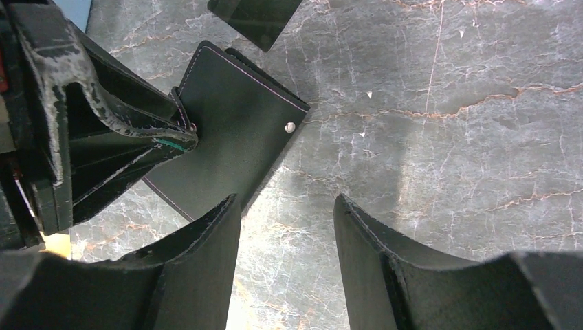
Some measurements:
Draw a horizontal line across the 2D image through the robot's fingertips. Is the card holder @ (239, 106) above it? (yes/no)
Yes.

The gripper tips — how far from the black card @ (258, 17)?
I estimate 4.7 in.

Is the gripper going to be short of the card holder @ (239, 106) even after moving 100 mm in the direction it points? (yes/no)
No.

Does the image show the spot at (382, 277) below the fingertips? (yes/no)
Yes.

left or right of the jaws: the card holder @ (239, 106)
left

